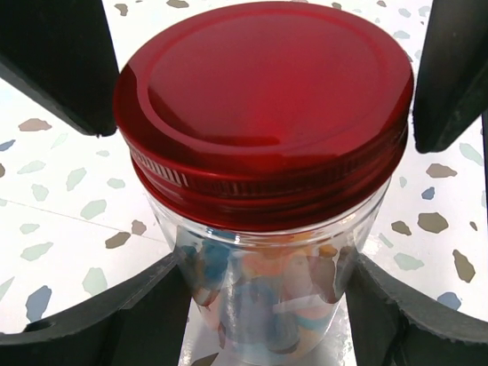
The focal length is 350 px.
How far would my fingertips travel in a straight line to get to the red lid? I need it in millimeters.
92 mm.
